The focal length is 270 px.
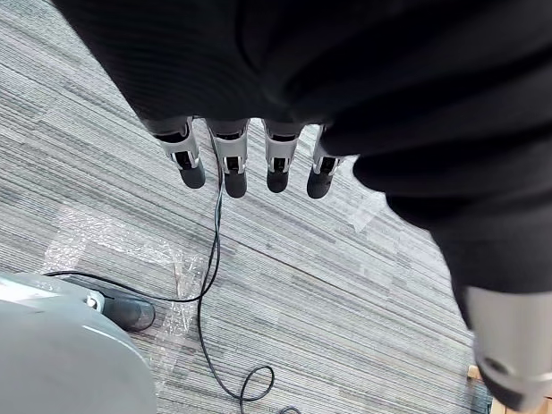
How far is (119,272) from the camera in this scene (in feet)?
1.842

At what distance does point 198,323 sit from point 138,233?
0.765 feet

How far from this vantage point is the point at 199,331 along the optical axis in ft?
1.970

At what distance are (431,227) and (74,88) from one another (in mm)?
731

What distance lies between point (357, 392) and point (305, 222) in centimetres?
47.5

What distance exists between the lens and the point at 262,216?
0.685 metres

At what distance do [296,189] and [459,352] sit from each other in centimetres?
75.4

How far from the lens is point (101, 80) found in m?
0.605

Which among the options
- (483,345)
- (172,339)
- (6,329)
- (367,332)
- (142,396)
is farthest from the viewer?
(367,332)

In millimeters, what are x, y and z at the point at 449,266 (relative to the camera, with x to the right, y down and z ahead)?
(51, 18, 78)

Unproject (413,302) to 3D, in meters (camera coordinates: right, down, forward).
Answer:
(0.421, 0.293, 0.810)

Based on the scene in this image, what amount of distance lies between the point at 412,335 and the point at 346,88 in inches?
36.65

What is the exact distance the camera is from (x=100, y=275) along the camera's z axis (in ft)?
1.803

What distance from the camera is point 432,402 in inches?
31.06

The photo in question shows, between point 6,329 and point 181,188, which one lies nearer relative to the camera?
point 6,329

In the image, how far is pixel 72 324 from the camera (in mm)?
186

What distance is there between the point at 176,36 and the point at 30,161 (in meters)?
0.658

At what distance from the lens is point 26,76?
556 mm

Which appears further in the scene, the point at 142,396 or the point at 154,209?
the point at 154,209

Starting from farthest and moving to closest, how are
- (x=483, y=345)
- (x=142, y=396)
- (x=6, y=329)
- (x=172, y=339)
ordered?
(x=172, y=339) > (x=142, y=396) > (x=6, y=329) > (x=483, y=345)

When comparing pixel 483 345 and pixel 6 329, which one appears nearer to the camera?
pixel 483 345

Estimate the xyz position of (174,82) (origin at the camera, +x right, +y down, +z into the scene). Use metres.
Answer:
(-0.027, -0.033, 0.075)

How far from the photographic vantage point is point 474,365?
860mm
